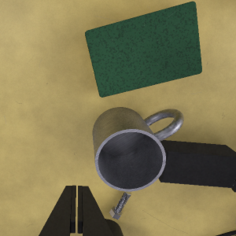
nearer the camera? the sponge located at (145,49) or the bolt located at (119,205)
The sponge is closest.

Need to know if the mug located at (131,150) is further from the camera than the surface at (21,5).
Yes.

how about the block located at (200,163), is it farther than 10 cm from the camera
Yes.

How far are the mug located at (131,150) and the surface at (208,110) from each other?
About 10.9 cm apart.

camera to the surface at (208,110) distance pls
I'd say 31.4 cm.

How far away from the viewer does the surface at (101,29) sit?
The surface at (101,29) sits about 22.8 cm away.

